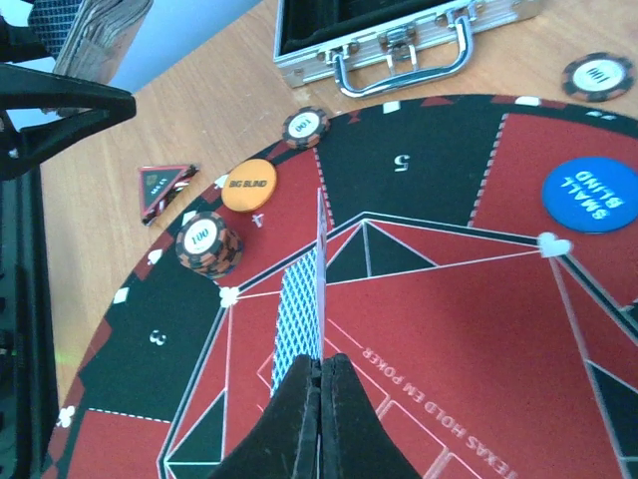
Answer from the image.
* **the spot at pixel x=110, y=352 depth from viewpoint:** 29.7 cm.
* **camera-to-spot at pixel x=358, y=279 distance:** 25.0 cm.
* **depth at the spot at pixel x=341, y=223:** 27.3 cm.
